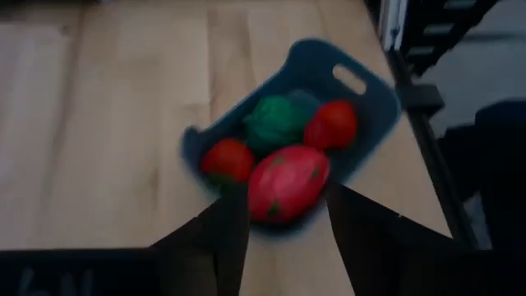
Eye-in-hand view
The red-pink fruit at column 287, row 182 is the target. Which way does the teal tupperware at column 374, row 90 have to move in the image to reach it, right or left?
left
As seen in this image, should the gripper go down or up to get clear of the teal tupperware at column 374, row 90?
down
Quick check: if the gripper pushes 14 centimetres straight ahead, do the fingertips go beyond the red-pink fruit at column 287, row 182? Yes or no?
yes
